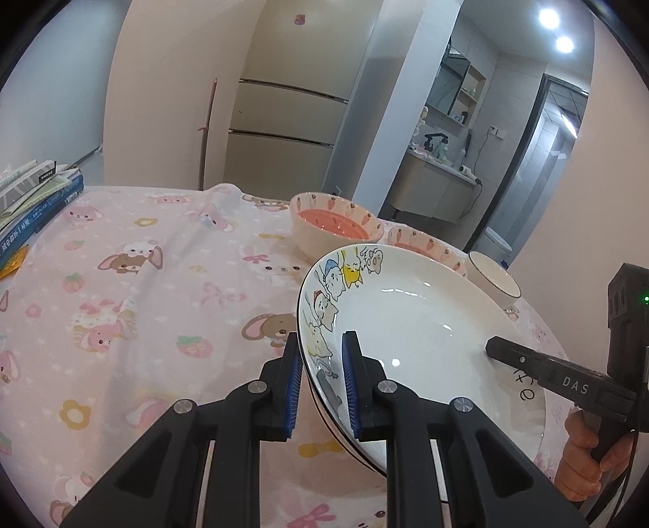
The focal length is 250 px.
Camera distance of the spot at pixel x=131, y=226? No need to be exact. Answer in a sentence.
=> The range from the camera to the spot at pixel x=131, y=226 is 26 centimeters.
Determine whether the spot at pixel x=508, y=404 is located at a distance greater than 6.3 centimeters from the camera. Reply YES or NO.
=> YES.
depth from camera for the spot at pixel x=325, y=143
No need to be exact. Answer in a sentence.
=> The distance between the lens and the spot at pixel x=325, y=143 is 110 centimeters.
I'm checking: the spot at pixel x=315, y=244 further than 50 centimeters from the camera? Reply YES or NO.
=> NO.
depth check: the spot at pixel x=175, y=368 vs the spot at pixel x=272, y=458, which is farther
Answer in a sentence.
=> Of the spot at pixel x=175, y=368 and the spot at pixel x=272, y=458, the more distant from the viewpoint is the spot at pixel x=175, y=368.
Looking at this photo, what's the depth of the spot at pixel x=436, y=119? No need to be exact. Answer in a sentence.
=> Seen from the camera, the spot at pixel x=436, y=119 lies at a depth of 162 centimeters.
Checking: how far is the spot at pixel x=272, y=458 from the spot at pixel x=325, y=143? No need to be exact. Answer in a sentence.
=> As the crow flies, the spot at pixel x=272, y=458 to the spot at pixel x=325, y=143 is 123 centimeters.
